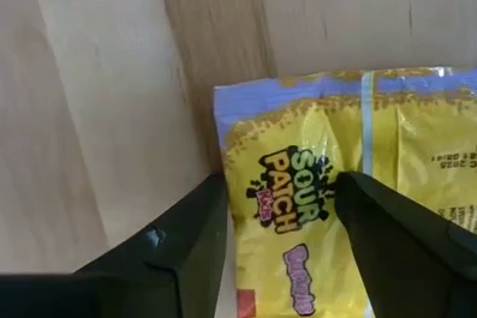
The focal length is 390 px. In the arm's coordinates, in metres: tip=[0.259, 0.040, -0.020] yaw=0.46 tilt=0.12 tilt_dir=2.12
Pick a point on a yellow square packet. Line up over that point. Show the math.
Yellow square packet: pixel (405, 156)
Spot straight below the gripper: (297, 195)
Error right in the picture ~ 0.027 m
Error up in the picture ~ 0.012 m
Picture right, in the arm's axes = (cos(yaw), sin(yaw)) = (cos(0.46), sin(0.46)) = (0.896, 0.444)
Picture up, in the arm's axes = (-sin(yaw), cos(yaw)) = (-0.444, 0.896)
Move = error right * picture right + error up * picture up = 0.027 * (0.896, 0.444) + 0.012 * (-0.444, 0.896) = (0.019, 0.023) m
New position = tip + move = (0.259, 0.040) + (0.019, 0.023) = (0.278, 0.063) m
Length of the move = sqrt(0.019**2 + 0.023**2) = 0.030 m
Already lined up (within 0.02 m)? 0.030 >= 0.02, so no
